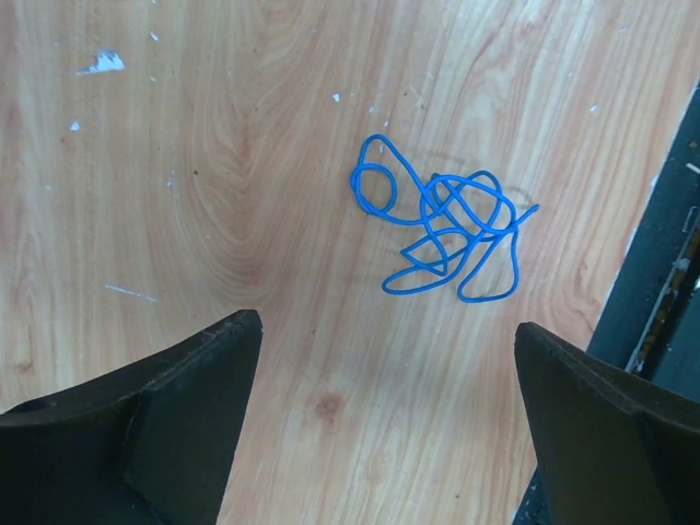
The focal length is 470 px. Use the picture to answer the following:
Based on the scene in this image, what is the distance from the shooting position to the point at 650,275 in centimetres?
21.5

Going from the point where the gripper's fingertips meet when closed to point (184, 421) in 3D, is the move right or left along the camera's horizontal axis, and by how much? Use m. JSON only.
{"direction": "left", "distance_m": 0.046}

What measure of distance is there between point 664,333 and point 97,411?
9.58 inches

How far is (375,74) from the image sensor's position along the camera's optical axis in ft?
0.60

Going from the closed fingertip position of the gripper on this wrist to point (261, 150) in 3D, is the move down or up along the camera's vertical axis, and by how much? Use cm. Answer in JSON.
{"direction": "up", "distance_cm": 6.5}

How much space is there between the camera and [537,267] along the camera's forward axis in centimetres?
20.5

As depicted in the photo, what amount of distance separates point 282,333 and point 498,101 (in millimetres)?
136

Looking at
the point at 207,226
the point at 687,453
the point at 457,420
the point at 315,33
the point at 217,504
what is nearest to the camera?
the point at 687,453

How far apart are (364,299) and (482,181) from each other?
2.86 inches

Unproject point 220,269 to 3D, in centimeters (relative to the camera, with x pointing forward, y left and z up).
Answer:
(21.0, 5.6, -0.3)

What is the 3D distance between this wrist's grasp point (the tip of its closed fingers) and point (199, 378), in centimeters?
6.2

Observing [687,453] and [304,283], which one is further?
[304,283]

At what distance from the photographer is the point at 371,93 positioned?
18.4 centimetres

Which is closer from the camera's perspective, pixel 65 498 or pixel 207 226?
pixel 65 498

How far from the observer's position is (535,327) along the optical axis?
132 millimetres

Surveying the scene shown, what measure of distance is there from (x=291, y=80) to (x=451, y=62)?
62mm

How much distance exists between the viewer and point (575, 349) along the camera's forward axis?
0.366 ft

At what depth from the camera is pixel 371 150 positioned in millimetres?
191

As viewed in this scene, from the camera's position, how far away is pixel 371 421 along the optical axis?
0.23 m

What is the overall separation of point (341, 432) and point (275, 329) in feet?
0.21

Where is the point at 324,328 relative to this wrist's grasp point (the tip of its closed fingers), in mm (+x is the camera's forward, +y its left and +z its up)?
(69, 23, -10)

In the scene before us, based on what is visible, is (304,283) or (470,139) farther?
(304,283)

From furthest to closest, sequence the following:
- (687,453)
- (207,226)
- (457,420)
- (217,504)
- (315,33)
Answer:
(457,420) > (207,226) > (315,33) > (217,504) > (687,453)

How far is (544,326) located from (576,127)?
9.0cm

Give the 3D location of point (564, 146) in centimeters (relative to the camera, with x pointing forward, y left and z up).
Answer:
(18.7, -8.8, 4.8)

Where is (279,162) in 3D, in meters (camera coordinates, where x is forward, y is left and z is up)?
(0.194, 0.028, 0.040)

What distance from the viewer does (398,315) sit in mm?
215
